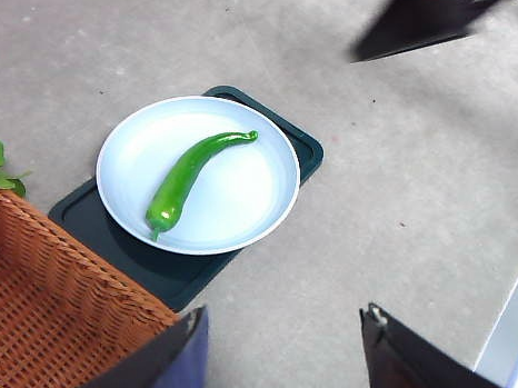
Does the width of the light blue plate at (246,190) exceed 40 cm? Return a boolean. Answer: false
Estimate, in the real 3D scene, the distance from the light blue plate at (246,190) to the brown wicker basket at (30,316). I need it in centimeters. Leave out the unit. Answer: 23.1
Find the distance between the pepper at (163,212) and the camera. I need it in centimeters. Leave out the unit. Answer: 47.9
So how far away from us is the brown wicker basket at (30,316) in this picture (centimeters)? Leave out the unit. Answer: 42.3
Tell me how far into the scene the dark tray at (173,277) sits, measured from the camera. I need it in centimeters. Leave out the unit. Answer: 46.8
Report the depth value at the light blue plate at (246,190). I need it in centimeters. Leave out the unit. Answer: 53.3
